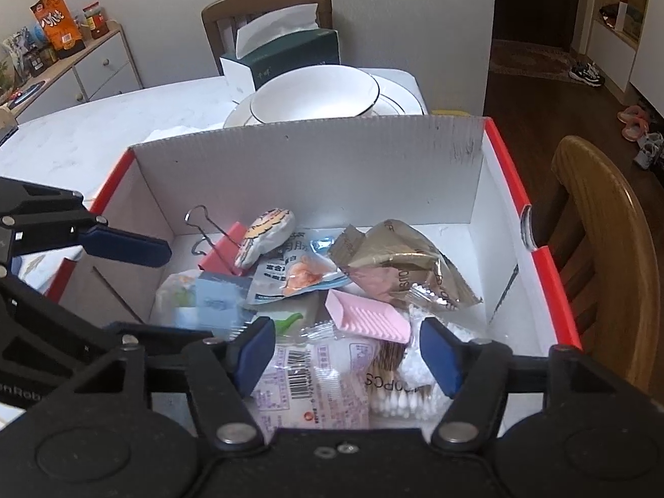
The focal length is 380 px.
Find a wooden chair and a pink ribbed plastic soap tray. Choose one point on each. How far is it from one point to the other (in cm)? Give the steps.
Wooden chair: at (605, 246), depth ≈ 30.4 cm
Pink ribbed plastic soap tray: at (370, 319), depth ≈ 20.8 cm
Difference across the image ≈ 23.9 cm
Depth difference = 30.4 - 20.8 = 9.6 cm
Distance = sqrt(difference across the image^2 + depth difference^2) = sqrt(23.9^2 + 9.6^2) = 25.8 cm
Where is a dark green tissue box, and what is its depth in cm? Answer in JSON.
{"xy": [289, 54], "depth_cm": 44.4}
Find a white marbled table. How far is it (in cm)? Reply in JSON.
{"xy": [85, 135], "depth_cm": 52.1}
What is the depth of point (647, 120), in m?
1.600
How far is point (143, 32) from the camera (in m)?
1.069
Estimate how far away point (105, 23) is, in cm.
98.8
